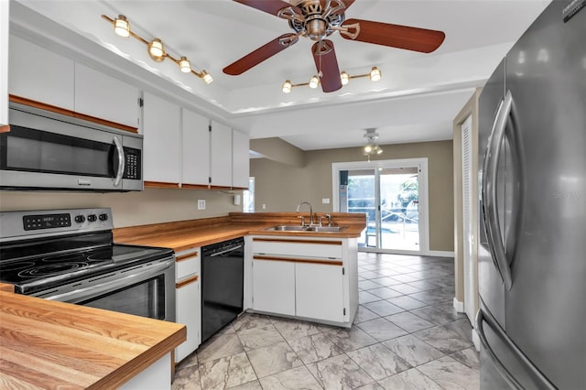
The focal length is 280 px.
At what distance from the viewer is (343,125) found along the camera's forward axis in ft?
10.6

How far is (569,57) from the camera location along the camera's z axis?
2.16ft

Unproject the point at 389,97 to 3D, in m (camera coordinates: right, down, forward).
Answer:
(0.83, -0.84, 2.43)

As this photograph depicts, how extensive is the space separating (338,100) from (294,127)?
91 centimetres

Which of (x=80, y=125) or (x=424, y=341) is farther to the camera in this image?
(x=424, y=341)

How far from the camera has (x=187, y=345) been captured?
2.03 metres

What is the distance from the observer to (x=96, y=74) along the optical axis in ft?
5.90

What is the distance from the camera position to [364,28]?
132 centimetres

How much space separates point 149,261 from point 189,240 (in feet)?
1.64

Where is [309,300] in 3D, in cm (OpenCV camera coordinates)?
(16, 97, 261)

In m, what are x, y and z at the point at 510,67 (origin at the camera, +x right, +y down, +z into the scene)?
(0.72, -0.42, 0.94)

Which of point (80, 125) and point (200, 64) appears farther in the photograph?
point (200, 64)

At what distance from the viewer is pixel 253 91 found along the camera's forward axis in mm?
2840

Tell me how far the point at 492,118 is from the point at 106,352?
4.63 ft

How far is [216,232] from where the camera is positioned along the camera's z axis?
8.80 ft

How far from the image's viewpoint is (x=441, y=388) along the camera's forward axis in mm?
1763

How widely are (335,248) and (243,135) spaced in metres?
1.84

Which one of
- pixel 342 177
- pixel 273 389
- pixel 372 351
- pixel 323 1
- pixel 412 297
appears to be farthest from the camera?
pixel 342 177

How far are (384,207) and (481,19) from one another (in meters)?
4.60

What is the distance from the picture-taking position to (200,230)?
9.76ft

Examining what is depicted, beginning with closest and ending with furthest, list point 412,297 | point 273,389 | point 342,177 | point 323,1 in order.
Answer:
point 323,1
point 273,389
point 412,297
point 342,177

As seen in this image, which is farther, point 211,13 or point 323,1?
point 211,13

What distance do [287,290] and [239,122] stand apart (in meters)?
1.83
